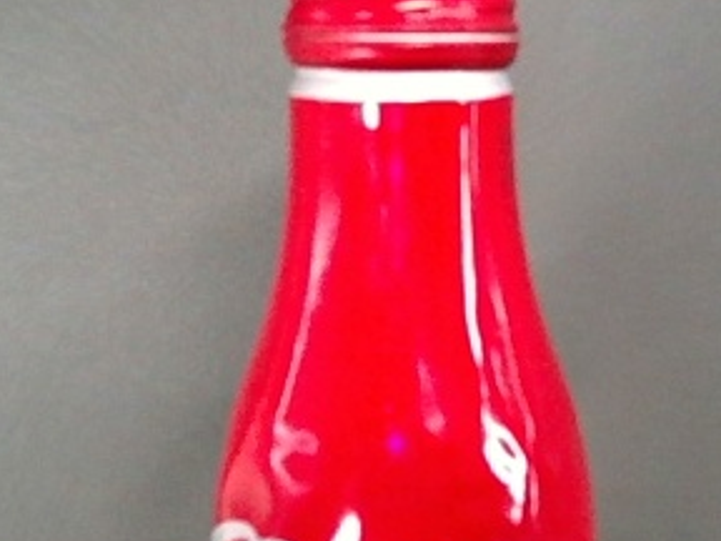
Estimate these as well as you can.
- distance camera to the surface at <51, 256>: 24.3cm
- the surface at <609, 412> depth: 25.0cm
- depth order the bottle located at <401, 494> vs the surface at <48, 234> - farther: The surface at <48, 234>
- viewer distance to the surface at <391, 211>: 10.5cm
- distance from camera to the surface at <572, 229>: 24.2cm
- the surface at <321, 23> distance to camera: 10.7cm
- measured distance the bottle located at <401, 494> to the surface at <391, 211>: 3.1cm
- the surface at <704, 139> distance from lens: 23.8cm
